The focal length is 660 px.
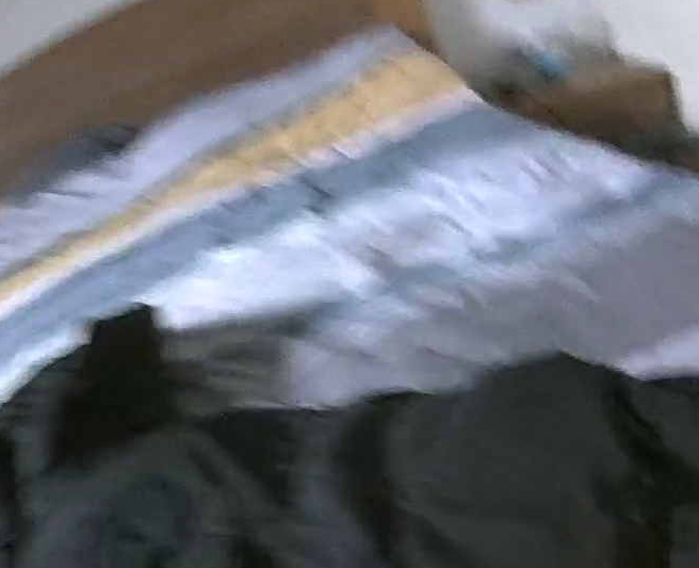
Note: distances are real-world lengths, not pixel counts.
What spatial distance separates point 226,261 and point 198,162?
578mm

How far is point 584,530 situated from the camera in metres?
0.286

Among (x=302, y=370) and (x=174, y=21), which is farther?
(x=174, y=21)

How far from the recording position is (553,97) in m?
1.524

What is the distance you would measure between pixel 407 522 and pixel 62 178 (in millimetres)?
1533

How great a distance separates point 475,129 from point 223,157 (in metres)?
0.580

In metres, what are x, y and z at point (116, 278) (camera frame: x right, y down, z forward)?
(-0.406, -0.023, 1.104)

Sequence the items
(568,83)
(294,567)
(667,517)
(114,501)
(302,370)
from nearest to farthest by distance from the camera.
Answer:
(667,517)
(294,567)
(114,501)
(302,370)
(568,83)

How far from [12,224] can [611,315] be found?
1522 millimetres

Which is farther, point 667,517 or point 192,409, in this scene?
point 192,409

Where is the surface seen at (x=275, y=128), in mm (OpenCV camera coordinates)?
(-165, -351, 1430)

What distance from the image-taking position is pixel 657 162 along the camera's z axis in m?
1.405

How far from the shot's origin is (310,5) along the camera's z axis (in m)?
1.676

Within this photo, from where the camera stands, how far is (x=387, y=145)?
120.2cm

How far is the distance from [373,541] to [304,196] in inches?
32.03

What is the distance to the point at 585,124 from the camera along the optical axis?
1.541m

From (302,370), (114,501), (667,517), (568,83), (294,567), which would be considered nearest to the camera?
(667,517)

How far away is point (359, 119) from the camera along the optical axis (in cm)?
137.8

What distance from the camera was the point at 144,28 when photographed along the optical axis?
5.361 feet

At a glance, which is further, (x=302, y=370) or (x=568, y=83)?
(x=568, y=83)

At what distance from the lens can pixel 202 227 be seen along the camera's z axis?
3.761 ft

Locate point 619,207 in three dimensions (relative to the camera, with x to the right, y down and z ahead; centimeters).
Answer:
(28.3, -9.2, 65.8)

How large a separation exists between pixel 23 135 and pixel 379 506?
5.655 ft
